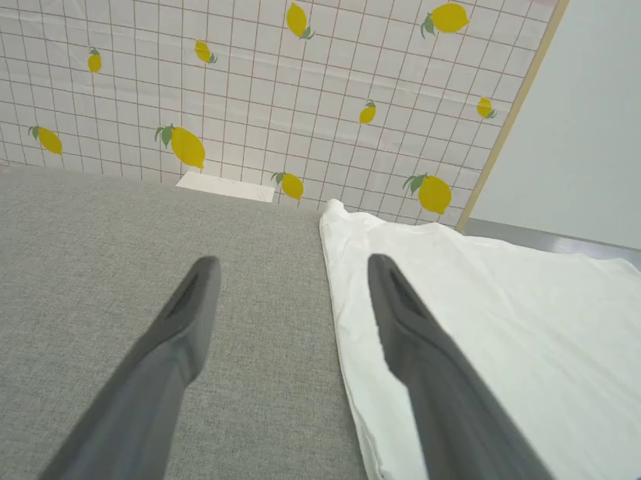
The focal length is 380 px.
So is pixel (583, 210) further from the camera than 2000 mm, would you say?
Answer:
no
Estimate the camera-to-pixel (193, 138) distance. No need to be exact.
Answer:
Roughly 861 mm.
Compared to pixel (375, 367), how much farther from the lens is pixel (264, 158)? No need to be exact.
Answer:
Roughly 653 mm.
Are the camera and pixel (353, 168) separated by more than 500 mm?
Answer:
yes
